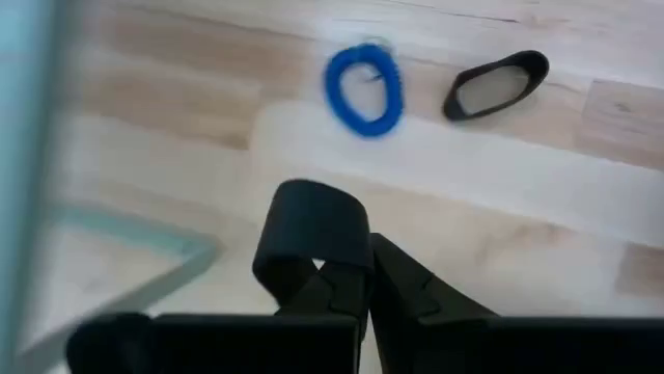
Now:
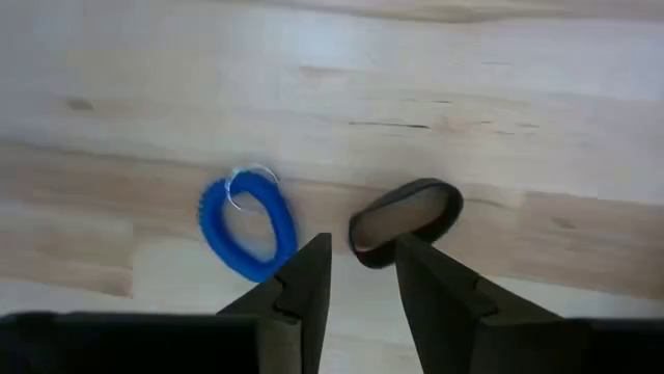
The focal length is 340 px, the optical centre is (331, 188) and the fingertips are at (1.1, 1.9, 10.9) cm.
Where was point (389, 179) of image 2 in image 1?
[482, 60]
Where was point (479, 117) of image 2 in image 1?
[562, 15]
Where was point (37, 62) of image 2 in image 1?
out of view
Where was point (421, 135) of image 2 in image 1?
[511, 28]
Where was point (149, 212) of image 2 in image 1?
[278, 77]
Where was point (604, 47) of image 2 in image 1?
out of view
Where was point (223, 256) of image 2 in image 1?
[339, 111]
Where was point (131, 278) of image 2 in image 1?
[251, 133]
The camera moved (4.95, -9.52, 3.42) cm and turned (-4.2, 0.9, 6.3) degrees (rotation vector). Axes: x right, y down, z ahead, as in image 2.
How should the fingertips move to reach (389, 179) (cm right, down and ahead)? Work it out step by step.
In image 1: (482, 60)
Lens distortion: small
Without the rotation = (482, 60) rotated by (4.2, -0.9, -6.3) degrees = (464, 16)
Parallax in y = 16 - 179 = -163 px
Pixels from centre = 16 - 188 = -172 px
Depth = (focal length · move down - pixels from centre · move ahead) / parallax = (340 · (-9.52) - (-172) · 3.42) / (-163) = (-3236.8 - (-588.24)) / (-163) = -2648.56 / (-163) = 16.2 cm
Right of the camera = (x - centre x) · depth / focal length = (389 - 331) · 16.2 / 340 = 2.8 cm
Down from the camera = (y - centre y) · depth / focal length = (179 - 188) · 16.2 / 340 = -0.4 cm
From the fingertips = (right, down, depth) - fingertips = (2.8, -0.4, 16.2) - (1.1, 1.9, 10.9) = (1.7, -2.3, 5.3) cm
Would closing now pinch that exact spot? no
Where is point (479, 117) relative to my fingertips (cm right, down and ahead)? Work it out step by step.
In image 1: (562, 15)
Lens distortion: small
Without the rotation = (562, 15) rotated by (4.2, -0.9, -6.3) degrees = (542, -41)
Parallax in y = -41 - 117 = -158 px
Pixels from centre = -41 - 188 = -229 px
Depth = (focal length · move down - pixels from centre · move ahead) / parallax = (340 · (-9.52) - (-229) · 3.42) / (-158) = (-3236.8 - (-783.18)) / (-158) = -2453.62 / (-158) = 15.5 cm
Right of the camera = (x - centre x) · depth / focal length = (479 - 331) · 15.5 / 340 = 6.7 cm
Down from the camera = (y - centre y) · depth / focal length = (117 - 188) · 15.5 / 340 = -3.2 cm
From the fingertips = (right, down, depth) - fingertips = (6.7, -3.2, 15.5) - (1.1, 1.9, 10.9) = (5.6, -5.1, 4.6) cm
Would closing now pinch that exact spot? no
